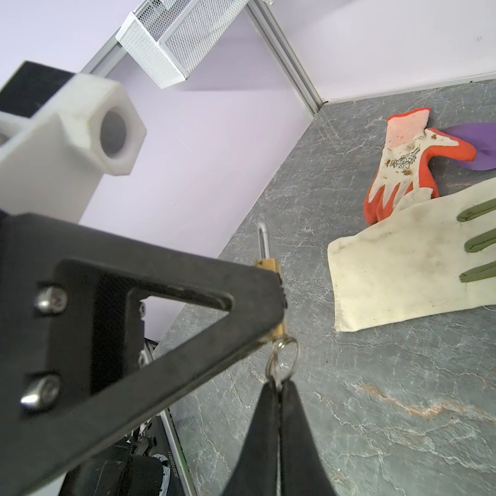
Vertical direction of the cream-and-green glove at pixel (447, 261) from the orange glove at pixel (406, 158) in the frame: down
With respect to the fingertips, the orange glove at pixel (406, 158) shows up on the right side of the frame.
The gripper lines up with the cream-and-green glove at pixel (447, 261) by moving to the right.
